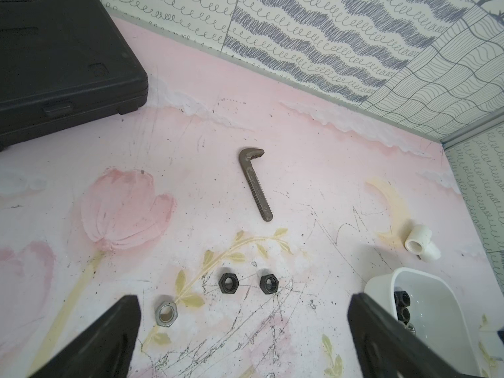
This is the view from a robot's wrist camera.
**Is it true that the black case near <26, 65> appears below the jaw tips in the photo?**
no

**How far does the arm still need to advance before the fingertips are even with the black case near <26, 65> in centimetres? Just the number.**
24.7

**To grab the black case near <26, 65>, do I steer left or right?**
left

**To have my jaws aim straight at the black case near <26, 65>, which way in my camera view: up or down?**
up

